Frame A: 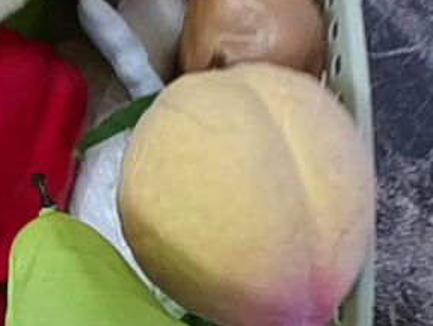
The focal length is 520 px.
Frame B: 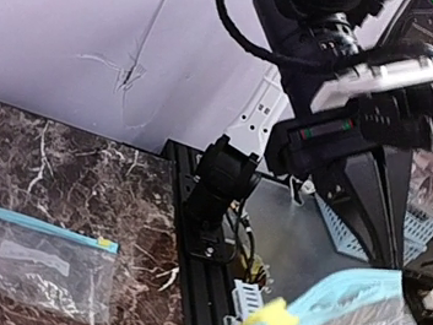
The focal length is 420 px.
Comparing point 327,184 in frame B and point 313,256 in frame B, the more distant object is point 313,256 in frame B.
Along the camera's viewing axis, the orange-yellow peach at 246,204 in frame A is 121 millimetres out.
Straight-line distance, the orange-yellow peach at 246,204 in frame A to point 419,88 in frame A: 194 millimetres.
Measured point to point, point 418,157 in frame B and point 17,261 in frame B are 693 millimetres apart.
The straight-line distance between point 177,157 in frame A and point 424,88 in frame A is 199 millimetres.
